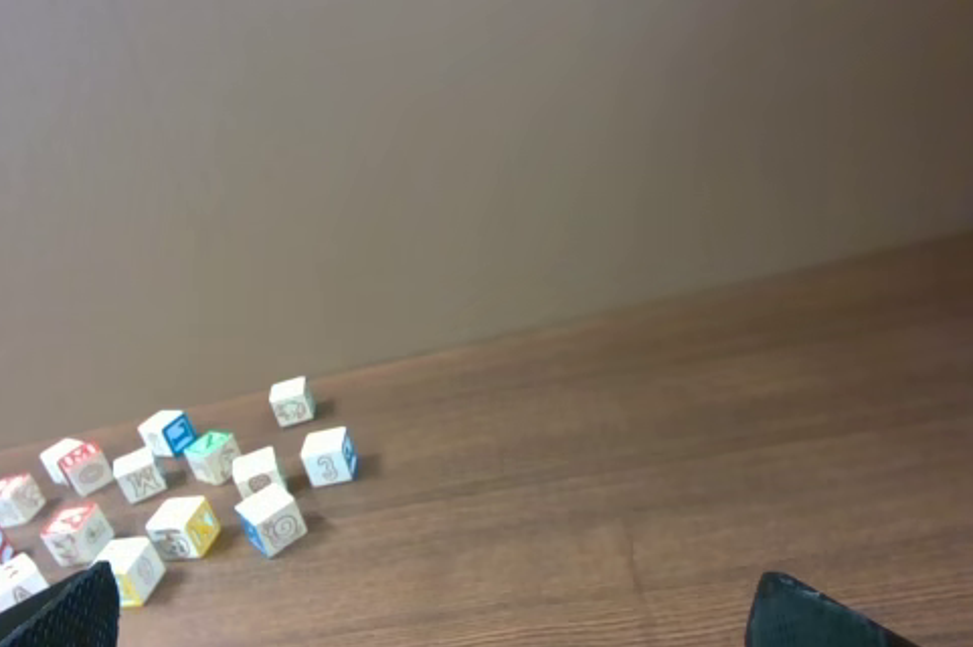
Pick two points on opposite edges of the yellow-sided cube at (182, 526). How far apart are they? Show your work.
Physical span ≈ 4.5 cm
Endpoints: (167, 499), (199, 556)
Span in pixels = √((199 - 167)² + (556 - 499)²) = 65 px
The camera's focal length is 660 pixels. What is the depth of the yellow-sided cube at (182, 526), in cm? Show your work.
Distance from the camera = focal length × physical span / span in pixels = 660 × 4.5 / 65 = 45.7 cm
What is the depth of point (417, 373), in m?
0.597
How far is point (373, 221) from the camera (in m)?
0.584
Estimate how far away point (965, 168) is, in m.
0.560
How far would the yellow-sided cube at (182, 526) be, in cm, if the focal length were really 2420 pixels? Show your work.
Distance from the camera = focal length × physical span / span in pixels = 2420 × 4.5 / 65 = 167.5 cm
